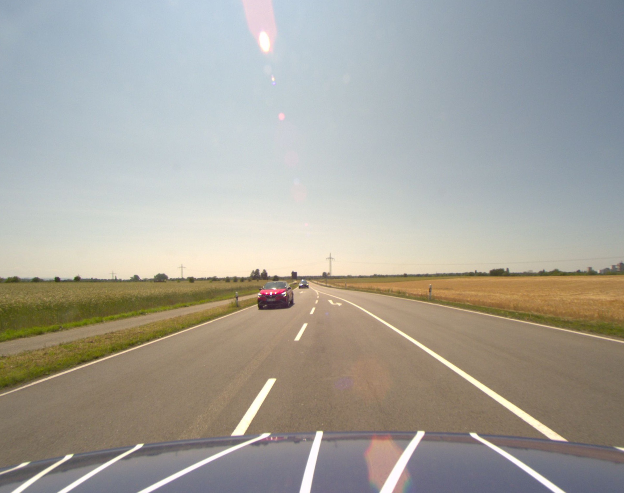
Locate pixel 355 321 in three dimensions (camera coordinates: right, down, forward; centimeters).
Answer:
(169, 289, 1116)

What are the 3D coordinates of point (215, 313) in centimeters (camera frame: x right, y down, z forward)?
(-521, 367, 1602)

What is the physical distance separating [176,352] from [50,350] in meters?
4.36

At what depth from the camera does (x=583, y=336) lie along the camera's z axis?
713cm

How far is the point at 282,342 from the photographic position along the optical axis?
26.3 ft

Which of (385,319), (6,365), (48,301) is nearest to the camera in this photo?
(6,365)

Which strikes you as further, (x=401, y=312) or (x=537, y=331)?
(x=401, y=312)

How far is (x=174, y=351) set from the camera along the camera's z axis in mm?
7526

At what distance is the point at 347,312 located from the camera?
1439cm

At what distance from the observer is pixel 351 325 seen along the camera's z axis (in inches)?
406

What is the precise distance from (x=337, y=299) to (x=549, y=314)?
13.5 m

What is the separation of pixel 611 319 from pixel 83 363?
21337 millimetres

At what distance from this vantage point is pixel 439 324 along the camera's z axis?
968 centimetres

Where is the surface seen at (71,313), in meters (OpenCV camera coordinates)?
(-11.31, 3.18, 14.17)

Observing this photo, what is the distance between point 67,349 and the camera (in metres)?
8.37

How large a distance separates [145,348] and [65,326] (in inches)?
268

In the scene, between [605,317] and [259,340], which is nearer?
[259,340]

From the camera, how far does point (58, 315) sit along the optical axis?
43.7 ft

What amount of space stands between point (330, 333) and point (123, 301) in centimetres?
1488

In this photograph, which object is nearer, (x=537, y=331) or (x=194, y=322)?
(x=537, y=331)

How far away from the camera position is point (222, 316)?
48.2ft

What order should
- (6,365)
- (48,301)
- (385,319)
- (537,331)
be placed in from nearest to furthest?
(6,365)
(537,331)
(385,319)
(48,301)

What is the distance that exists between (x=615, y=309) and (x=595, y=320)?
8.74 ft
